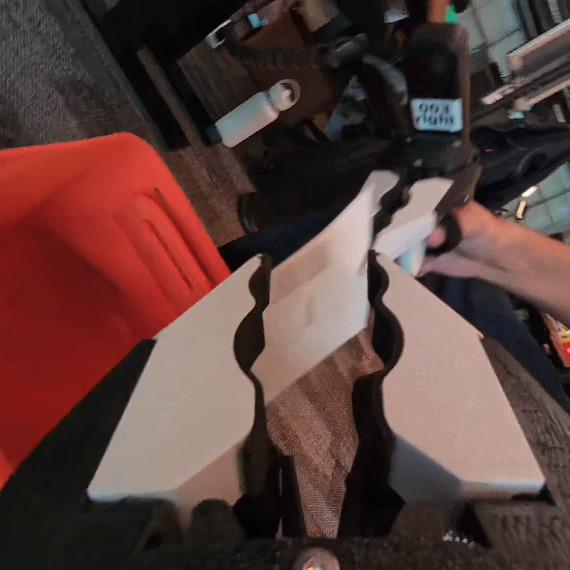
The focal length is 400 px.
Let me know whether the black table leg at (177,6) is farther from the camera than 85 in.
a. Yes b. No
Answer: b
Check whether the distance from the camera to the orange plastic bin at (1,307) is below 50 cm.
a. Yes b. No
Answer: b
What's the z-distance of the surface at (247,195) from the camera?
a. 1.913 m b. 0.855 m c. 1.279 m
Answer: c
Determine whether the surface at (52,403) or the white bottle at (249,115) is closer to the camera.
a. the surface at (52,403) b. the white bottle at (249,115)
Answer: a
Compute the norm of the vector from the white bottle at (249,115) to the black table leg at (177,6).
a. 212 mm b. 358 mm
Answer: b
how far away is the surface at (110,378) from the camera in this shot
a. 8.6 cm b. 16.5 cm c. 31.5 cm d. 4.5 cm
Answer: a
